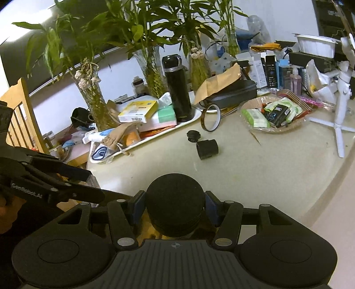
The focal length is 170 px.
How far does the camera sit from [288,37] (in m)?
0.860

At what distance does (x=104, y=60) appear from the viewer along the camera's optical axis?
3.051ft

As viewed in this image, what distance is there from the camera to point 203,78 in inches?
27.29

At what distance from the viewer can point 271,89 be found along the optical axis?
63.0 cm

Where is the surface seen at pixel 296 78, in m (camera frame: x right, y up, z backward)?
(0.493, 0.307, -0.494)

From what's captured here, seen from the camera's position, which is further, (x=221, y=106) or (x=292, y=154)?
(x=221, y=106)

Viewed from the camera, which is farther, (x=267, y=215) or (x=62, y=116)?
(x=62, y=116)

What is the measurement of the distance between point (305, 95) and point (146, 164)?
2.185ft

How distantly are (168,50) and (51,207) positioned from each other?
4.021ft

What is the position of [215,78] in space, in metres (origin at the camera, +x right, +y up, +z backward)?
(0.146, 0.279, -0.555)

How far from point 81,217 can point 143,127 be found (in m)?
0.503

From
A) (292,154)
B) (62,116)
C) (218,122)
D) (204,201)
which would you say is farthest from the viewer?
(62,116)

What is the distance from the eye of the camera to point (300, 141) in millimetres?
359

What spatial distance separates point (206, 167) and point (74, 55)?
0.585 m

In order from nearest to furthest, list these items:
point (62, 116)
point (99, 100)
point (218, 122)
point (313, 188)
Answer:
point (313, 188) < point (218, 122) < point (99, 100) < point (62, 116)

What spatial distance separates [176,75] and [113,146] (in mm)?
300

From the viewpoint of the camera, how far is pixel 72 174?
217 mm

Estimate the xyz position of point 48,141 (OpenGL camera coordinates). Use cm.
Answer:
(-85.1, 8.3, -87.3)

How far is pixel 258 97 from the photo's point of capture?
0.592 metres

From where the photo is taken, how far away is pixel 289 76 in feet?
1.749

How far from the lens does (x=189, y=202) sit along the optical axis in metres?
0.130

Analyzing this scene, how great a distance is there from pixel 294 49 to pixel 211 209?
1.043m

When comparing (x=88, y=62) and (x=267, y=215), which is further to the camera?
(x=88, y=62)
